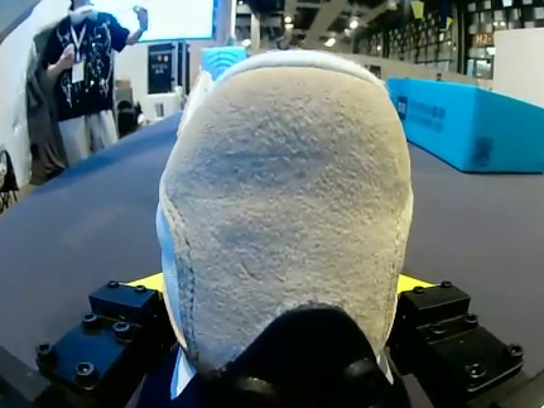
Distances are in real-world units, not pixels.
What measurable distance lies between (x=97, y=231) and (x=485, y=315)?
11.81 inches

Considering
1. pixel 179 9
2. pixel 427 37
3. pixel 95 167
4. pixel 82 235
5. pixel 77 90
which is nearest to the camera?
pixel 82 235

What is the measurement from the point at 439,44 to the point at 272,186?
22.716ft

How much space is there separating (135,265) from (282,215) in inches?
5.95

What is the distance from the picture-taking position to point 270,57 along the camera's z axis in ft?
0.20

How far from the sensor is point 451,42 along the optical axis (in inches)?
167.14

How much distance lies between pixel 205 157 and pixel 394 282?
5.9 centimetres

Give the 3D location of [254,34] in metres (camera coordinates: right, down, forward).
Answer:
(-0.440, -3.852, 5.195)

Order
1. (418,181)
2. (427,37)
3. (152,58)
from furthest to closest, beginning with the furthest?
(427,37)
(152,58)
(418,181)

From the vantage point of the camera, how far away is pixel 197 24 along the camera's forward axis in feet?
4.88

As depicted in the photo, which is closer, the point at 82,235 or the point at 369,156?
the point at 369,156

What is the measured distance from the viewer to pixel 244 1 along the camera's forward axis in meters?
4.74

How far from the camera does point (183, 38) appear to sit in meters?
1.50

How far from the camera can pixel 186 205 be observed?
65 mm

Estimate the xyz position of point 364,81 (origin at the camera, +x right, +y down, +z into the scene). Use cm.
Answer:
(2.4, -3.1, 6.1)

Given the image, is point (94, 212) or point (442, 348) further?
point (94, 212)

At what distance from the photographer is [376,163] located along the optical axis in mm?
61

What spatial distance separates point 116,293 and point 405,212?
9.5 centimetres

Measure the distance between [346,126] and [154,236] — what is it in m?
0.19

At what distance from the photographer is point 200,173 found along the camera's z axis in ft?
0.21

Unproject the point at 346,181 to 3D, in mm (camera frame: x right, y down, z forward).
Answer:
(17, -5, 60)

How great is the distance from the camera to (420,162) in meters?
0.39
